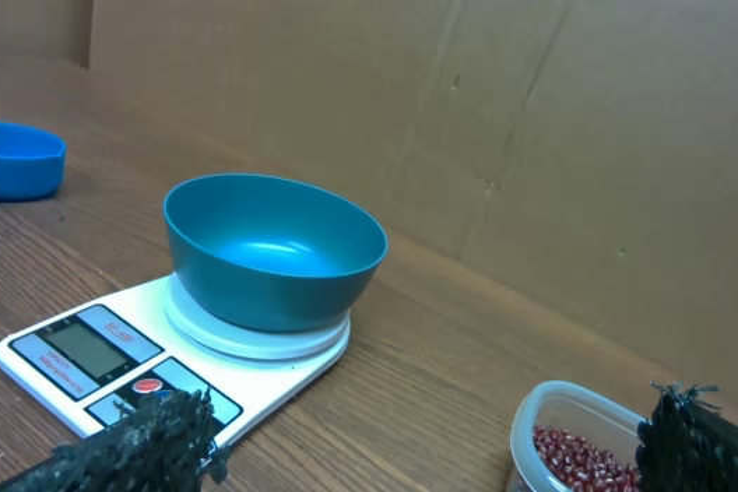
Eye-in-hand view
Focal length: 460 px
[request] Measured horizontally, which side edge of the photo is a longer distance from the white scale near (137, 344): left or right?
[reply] Right.
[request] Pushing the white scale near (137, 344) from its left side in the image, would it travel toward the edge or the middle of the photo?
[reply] The middle.
